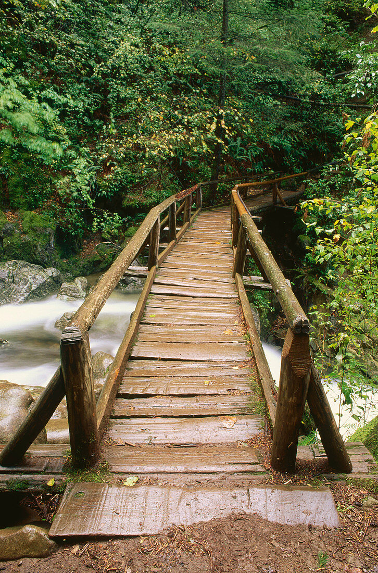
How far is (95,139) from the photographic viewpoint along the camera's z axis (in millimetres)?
11336

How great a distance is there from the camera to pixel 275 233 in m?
13.8

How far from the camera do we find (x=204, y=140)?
12.5m

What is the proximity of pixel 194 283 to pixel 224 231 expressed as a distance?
4.25 meters

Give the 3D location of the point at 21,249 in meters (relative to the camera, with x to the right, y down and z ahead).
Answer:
(-5.08, -1.11, 9.55)

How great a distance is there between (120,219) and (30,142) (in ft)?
13.2

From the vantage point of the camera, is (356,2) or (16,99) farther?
(356,2)

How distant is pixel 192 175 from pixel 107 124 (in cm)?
372

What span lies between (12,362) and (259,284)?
5.85 m

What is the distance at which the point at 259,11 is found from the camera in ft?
37.5

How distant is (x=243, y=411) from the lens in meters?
2.62

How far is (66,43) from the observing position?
9883 mm

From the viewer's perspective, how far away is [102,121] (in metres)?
11.3

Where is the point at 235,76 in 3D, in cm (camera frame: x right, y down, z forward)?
(170, -773, 1161)

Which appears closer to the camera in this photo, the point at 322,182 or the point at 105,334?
the point at 105,334

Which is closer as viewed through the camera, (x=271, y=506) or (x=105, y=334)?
(x=271, y=506)

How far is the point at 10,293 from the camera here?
904cm

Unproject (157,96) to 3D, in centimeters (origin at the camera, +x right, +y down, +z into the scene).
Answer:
(-106, -638, 1058)

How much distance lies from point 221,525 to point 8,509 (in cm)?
129

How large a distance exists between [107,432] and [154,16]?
13.7 metres

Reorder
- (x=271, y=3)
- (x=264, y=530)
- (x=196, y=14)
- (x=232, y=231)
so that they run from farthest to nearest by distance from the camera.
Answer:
(x=271, y=3), (x=196, y=14), (x=232, y=231), (x=264, y=530)

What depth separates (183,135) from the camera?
9805 millimetres

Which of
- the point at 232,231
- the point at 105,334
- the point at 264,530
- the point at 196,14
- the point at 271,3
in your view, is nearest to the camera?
the point at 264,530
